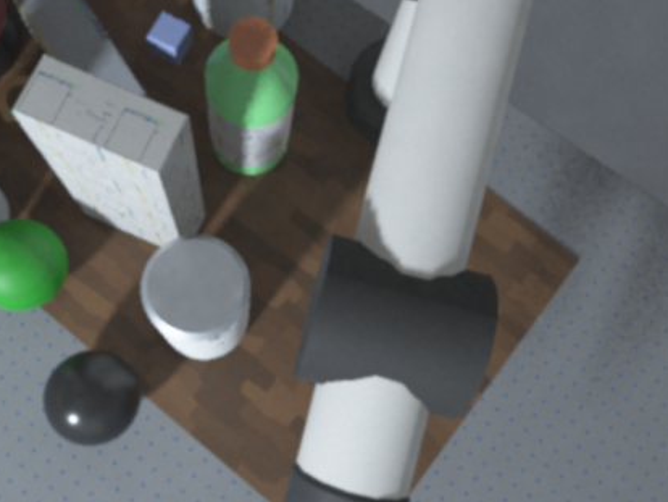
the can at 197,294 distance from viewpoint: 404 millimeters.
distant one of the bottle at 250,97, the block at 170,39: The block.
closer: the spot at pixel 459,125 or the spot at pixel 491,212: The spot at pixel 459,125.
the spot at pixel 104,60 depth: 524 millimeters.
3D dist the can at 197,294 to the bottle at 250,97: 135 millimeters.
